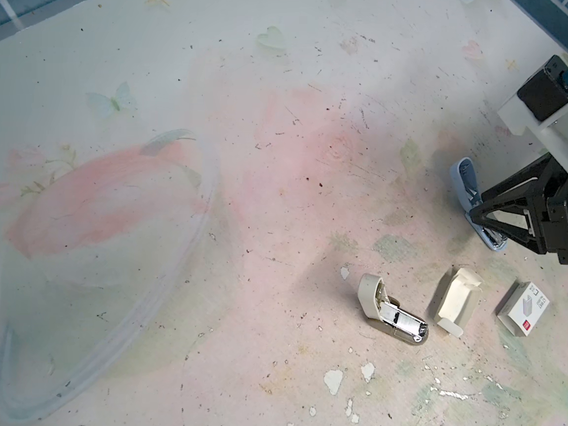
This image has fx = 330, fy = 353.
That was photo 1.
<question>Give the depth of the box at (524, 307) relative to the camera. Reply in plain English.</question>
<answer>The box at (524, 307) sits about 12.6 inches away.</answer>
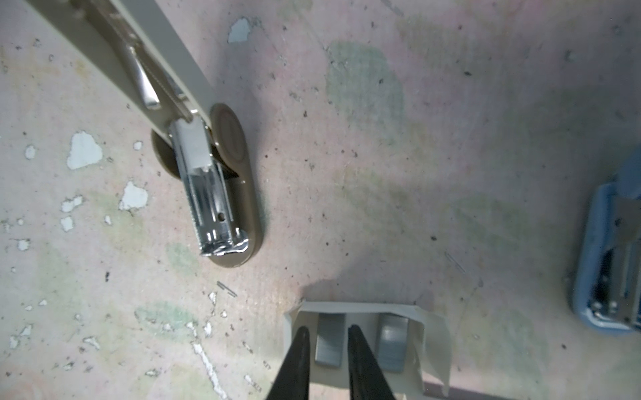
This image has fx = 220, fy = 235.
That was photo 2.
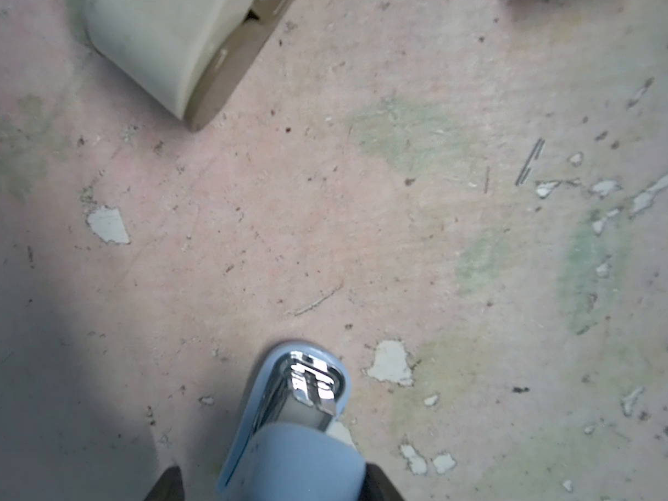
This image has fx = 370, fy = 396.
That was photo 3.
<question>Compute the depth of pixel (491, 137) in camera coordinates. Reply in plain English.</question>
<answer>Somewhere near 4.3 inches.</answer>
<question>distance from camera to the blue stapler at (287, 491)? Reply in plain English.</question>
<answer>I'd estimate 2.9 inches.</answer>
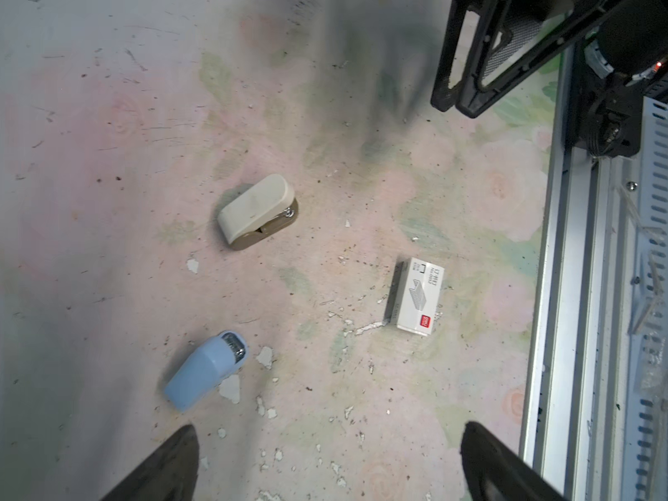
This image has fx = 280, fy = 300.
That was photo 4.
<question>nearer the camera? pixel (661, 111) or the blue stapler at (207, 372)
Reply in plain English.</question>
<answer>The blue stapler at (207, 372) is the nearer one.</answer>
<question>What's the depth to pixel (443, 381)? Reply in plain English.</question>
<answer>9.3 inches.</answer>
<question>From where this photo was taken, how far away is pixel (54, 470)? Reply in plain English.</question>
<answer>About 7.7 inches.</answer>
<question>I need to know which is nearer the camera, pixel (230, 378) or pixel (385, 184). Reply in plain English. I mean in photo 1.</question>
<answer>Pixel (230, 378), it seems.</answer>
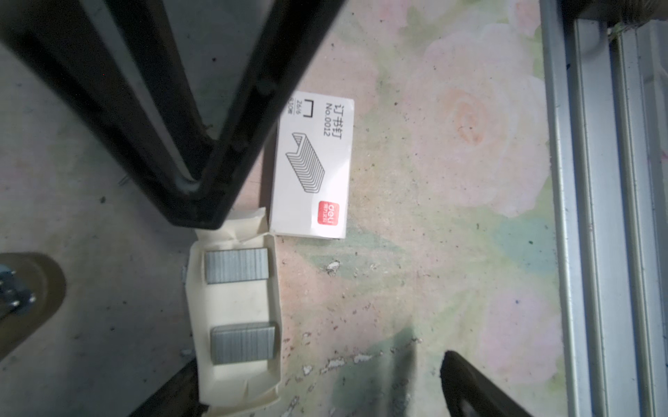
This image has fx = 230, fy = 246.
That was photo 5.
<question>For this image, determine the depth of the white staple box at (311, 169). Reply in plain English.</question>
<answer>Estimated at 3.7 inches.</answer>
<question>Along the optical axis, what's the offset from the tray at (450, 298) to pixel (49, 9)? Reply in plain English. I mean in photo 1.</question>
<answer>4.3 inches more distance.</answer>
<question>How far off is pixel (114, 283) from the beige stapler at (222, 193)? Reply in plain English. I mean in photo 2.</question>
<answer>Somewhere around 3.4 inches.</answer>
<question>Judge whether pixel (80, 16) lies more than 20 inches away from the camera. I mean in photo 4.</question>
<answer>No</answer>
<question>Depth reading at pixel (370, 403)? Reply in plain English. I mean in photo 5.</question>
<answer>The camera is 4.2 inches from pixel (370, 403).</answer>
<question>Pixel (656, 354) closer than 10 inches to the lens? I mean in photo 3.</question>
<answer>Yes</answer>
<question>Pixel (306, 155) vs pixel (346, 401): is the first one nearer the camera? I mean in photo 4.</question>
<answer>No</answer>
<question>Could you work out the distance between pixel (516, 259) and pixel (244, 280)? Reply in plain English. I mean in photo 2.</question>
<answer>I'd say 5.1 inches.</answer>
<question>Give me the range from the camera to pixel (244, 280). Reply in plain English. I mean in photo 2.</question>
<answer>It's about 4.5 inches away.</answer>
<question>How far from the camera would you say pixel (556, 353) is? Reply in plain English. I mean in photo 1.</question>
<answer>Somewhere near 12.6 inches.</answer>
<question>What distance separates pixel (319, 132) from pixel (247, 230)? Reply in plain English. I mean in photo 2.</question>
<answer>The distance is about 2.1 inches.</answer>
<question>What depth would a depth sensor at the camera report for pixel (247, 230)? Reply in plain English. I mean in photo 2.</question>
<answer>Looks like 4.0 inches.</answer>
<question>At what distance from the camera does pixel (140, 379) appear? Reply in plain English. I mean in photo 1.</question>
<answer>It's about 11.2 inches away.</answer>
